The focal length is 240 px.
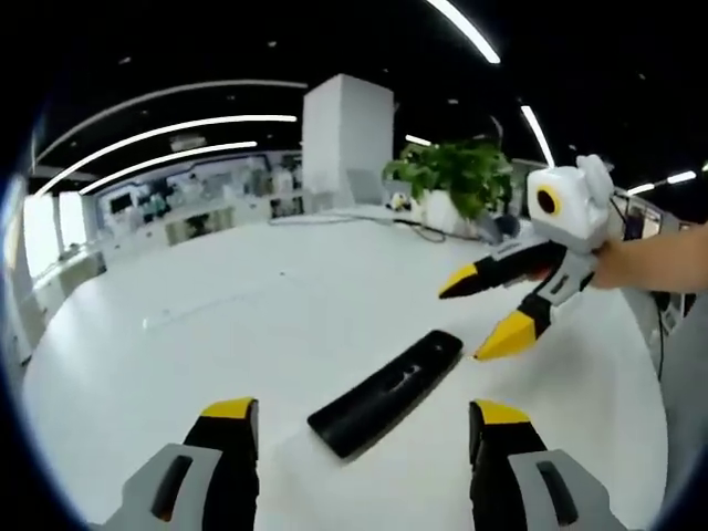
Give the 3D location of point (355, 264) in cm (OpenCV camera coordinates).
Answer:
(-1.8, -3.5, 42.6)

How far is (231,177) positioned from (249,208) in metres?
2.06

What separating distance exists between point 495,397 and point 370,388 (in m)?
0.11

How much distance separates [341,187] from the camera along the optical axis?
2.94 meters

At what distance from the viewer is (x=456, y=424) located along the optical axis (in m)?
0.14

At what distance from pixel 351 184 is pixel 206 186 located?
3295mm

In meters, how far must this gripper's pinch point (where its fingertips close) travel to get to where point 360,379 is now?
0.07

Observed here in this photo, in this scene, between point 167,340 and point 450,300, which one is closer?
point 167,340

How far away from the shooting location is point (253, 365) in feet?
0.63

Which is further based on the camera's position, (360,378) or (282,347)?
(282,347)

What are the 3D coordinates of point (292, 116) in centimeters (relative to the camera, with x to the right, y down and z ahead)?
(-152.4, -349.0, 379.9)

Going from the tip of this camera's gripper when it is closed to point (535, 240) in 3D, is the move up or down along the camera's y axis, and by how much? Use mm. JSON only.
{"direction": "up", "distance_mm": 95}

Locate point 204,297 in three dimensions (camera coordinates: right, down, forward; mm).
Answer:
(-255, 20, 307)

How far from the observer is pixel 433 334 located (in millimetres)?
222

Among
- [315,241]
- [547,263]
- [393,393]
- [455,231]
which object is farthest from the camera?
[455,231]

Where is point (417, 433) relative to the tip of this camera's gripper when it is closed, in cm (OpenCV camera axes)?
(3.9, 5.3, 1.4)

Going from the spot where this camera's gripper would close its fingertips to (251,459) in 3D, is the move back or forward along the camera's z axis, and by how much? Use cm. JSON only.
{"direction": "back", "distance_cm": 5.8}

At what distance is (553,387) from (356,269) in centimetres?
34.4

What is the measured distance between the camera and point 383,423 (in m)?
0.14

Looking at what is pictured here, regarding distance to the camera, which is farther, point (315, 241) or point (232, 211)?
point (232, 211)

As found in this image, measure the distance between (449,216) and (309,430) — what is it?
2.203 feet

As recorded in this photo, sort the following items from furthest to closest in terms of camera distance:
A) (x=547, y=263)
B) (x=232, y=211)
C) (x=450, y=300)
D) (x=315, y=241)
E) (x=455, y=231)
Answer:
(x=232, y=211) → (x=455, y=231) → (x=315, y=241) → (x=450, y=300) → (x=547, y=263)

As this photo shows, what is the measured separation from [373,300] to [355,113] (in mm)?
3284

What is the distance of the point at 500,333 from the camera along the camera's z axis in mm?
151

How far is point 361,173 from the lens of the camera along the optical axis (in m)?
1.97

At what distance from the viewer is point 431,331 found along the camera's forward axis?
23.0 cm

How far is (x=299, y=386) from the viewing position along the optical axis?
0.579 ft
